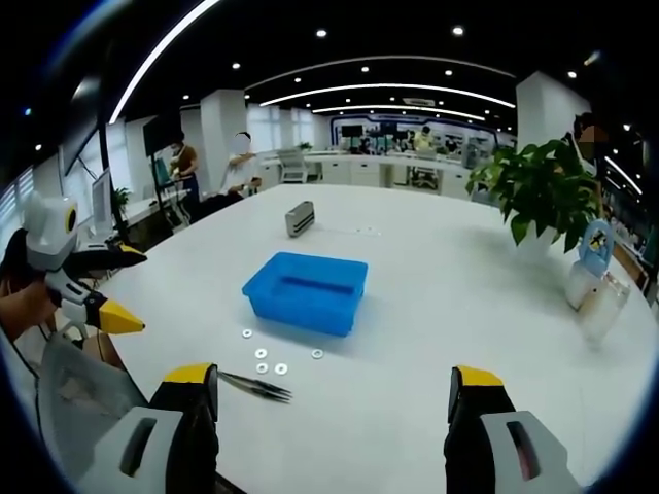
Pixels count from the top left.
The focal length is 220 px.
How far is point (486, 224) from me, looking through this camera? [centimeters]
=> about 62.1 centimeters
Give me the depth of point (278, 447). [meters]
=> about 0.159 meters
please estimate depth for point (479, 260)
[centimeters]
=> about 43.3 centimeters
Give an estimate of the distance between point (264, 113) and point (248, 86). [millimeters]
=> about 1370 millimeters
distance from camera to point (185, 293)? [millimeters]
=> about 377 millimeters
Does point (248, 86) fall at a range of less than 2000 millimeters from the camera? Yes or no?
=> no
